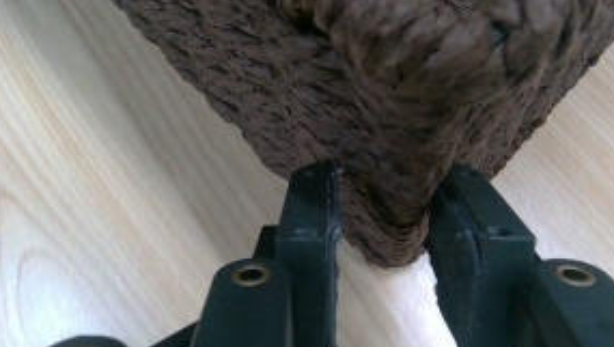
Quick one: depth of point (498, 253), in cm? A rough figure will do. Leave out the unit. 7
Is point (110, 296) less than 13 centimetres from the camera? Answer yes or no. no
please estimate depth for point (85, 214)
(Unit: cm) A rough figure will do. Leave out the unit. 18
